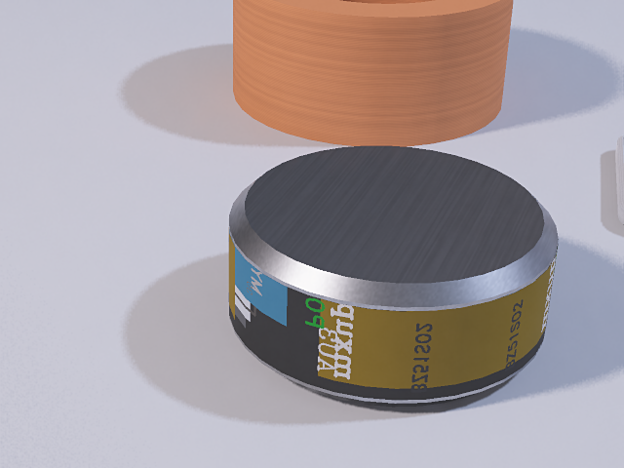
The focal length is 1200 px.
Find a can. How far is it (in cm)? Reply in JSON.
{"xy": [390, 274], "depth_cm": 28.0}
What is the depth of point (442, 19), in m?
0.410
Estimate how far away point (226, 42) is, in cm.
52.0
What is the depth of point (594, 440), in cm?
28.4
